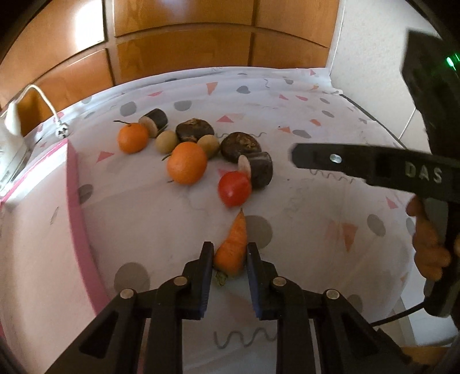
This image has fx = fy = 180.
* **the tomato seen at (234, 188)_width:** 3 centimeters
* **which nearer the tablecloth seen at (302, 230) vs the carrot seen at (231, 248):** The carrot
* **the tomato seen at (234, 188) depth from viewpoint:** 14 centimeters
